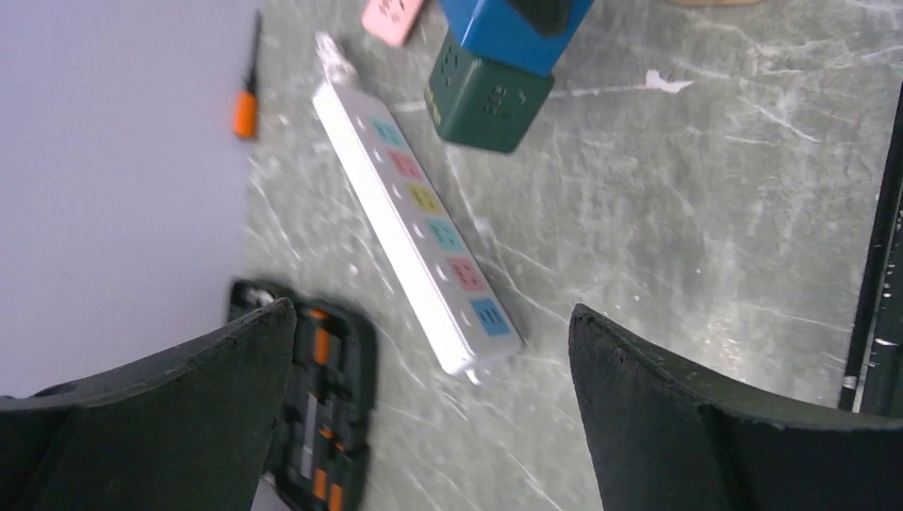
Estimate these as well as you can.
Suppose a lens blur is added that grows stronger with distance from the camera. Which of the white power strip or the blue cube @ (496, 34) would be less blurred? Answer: the blue cube
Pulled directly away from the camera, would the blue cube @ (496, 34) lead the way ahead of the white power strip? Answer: no
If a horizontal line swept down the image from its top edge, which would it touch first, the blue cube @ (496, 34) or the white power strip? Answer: the blue cube
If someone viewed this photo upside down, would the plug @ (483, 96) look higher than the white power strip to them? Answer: no
